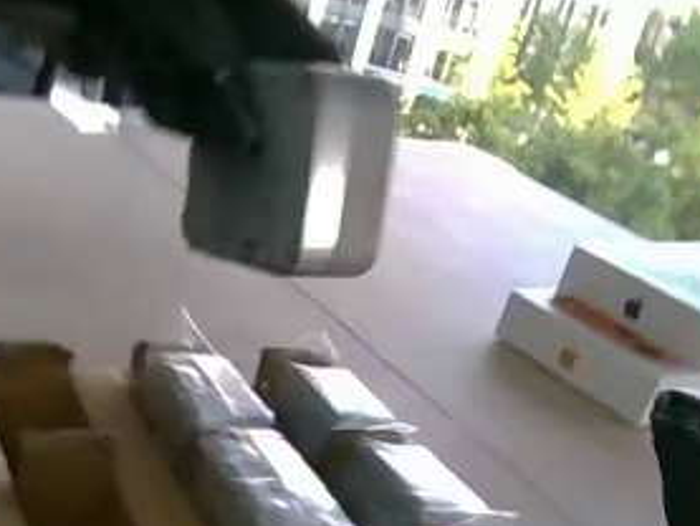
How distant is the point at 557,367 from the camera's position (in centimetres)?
50.8

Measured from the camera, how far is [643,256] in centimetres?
54.8

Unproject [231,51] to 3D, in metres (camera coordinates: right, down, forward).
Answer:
(-0.025, -0.043, 0.208)

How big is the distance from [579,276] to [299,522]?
1.057 ft

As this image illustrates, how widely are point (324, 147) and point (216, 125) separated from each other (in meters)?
0.025

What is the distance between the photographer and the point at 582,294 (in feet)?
1.704

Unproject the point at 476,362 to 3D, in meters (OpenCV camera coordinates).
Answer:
(0.058, 0.048, 0.484)

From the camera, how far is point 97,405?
27.0 cm

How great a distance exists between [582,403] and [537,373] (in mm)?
28

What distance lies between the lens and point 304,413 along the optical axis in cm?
30.0

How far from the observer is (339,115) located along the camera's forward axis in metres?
0.195

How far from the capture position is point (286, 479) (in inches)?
9.68

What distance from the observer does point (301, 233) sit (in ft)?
0.656

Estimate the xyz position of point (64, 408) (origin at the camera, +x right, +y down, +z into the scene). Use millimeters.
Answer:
(-80, 40, 271)

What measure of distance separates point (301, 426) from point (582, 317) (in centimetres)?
24.6

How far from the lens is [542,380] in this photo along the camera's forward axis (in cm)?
48.5

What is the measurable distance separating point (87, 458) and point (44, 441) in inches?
0.47
